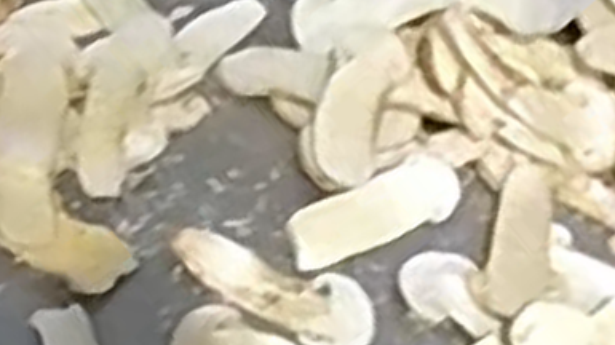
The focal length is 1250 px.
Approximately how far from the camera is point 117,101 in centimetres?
52.4

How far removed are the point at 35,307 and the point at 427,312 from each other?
15.5 cm

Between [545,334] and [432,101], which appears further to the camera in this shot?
[432,101]

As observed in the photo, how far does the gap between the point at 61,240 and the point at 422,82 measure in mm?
167

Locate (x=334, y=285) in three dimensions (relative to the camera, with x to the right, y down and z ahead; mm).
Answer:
(11, 45, 503)

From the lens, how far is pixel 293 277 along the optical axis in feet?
1.65

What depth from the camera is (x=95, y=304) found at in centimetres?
48.2

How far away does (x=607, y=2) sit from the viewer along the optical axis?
0.58 meters

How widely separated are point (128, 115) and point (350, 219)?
0.10 metres

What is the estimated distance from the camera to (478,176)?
1.790ft

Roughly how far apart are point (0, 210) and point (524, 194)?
0.22 m

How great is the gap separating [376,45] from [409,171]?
5.8cm

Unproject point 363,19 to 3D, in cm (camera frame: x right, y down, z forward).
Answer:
(2.3, -6.5, 55.4)

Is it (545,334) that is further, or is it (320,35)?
(320,35)

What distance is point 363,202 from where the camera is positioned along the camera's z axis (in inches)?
20.37

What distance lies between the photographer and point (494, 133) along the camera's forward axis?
0.54 metres

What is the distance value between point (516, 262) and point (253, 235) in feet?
0.35

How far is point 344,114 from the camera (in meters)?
0.53

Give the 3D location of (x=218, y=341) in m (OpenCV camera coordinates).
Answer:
(-0.034, 0.064, 0.476)

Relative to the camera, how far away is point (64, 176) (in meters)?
0.51
